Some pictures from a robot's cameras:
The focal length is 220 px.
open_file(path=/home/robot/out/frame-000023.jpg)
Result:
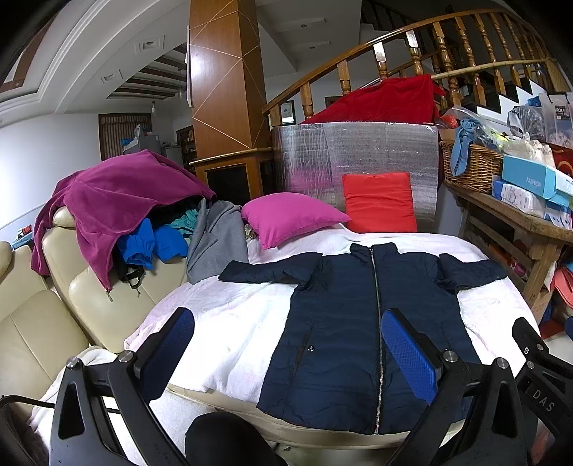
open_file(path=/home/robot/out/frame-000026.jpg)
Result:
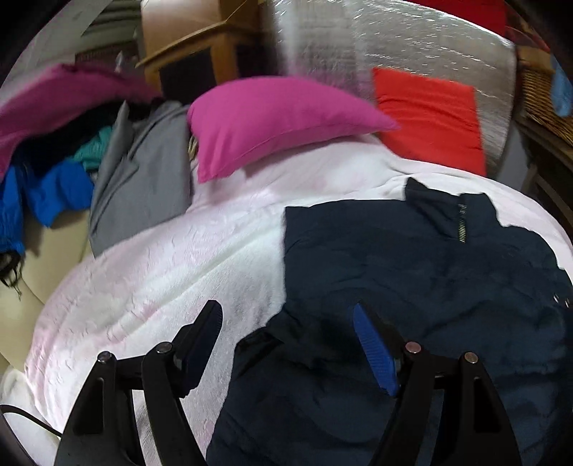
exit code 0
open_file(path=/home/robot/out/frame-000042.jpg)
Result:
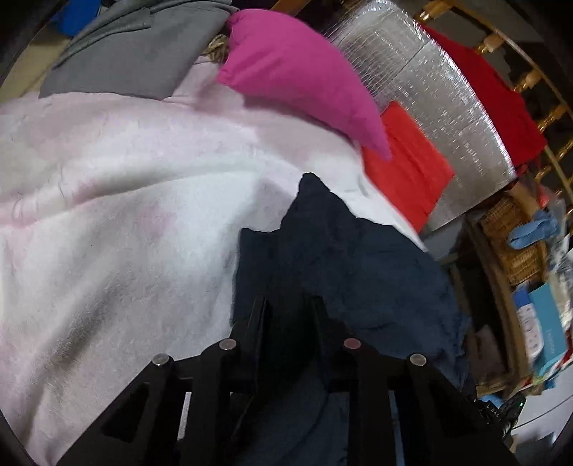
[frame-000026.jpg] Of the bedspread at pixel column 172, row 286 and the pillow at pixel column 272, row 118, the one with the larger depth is the pillow.
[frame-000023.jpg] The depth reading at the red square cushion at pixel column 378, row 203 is 1093 mm.
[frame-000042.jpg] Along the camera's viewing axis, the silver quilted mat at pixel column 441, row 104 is 560 mm out.
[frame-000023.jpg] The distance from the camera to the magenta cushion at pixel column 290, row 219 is 839 mm.
